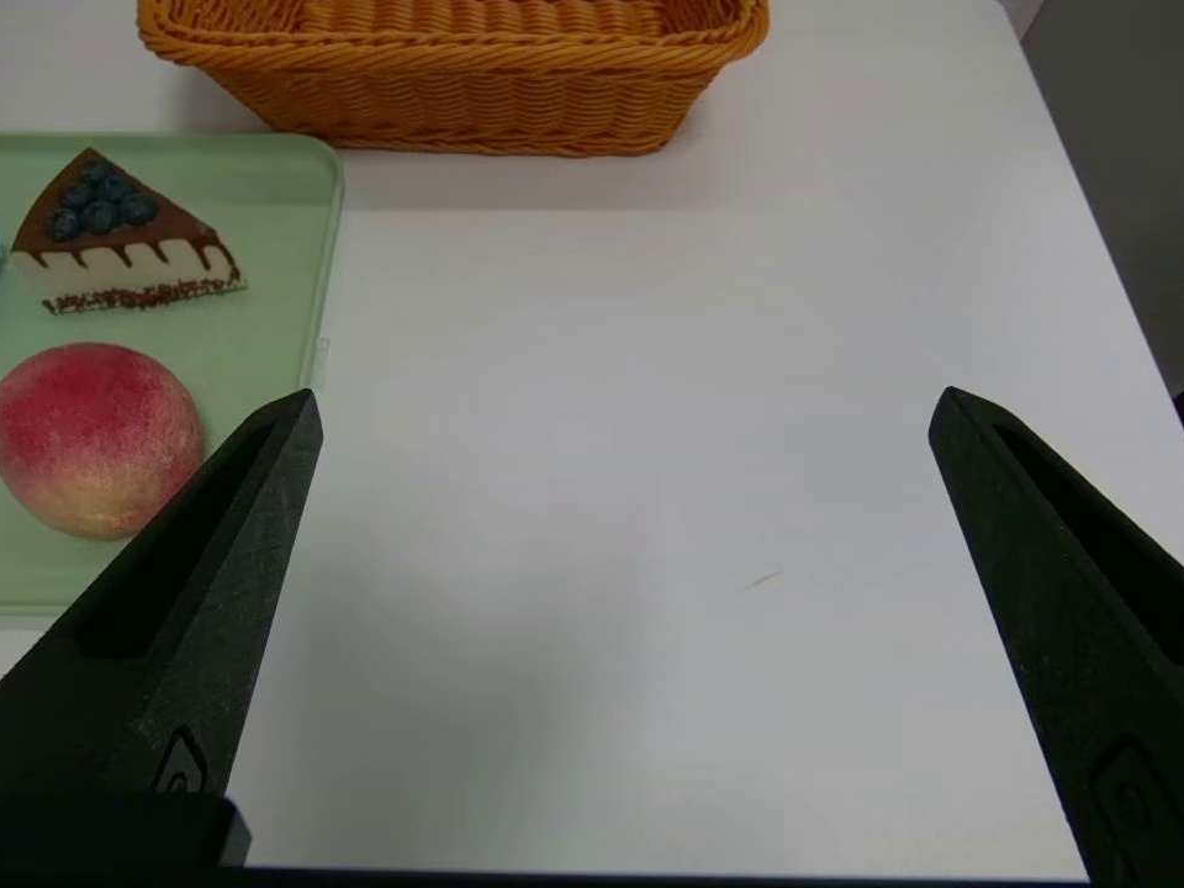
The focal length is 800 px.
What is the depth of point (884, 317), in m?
0.392
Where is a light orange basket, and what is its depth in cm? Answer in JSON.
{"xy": [572, 78], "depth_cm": 37.2}
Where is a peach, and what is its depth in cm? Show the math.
Pixel: (95, 427)
Endpoints: (21, 504), (161, 364)
Span in pixels = √((161 - 21)² + (504 - 364)²) = 198 px
True span ≈ 7.0 cm
Distance from the camera = focal length × true span / span in pixels = 800 × 7.0 / 198 = 28.3 cm
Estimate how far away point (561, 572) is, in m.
0.329
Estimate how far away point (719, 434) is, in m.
0.360
